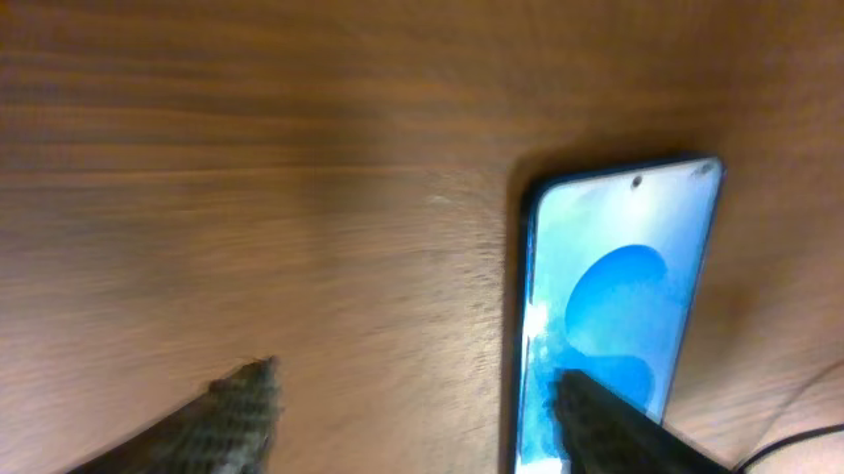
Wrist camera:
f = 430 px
For the gripper to line up with the phone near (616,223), what vertical move in the end effector's frame is needed, in centimetres? Number only. Use signs: + is down.
-1.5

Along the approach vector, what's the offset from the TCP to the phone, in centimetres? Number only.
5.7

Relative to the gripper, how far over to the left or right is the phone, in centimetres? Number only. Positive means left.
-6.4

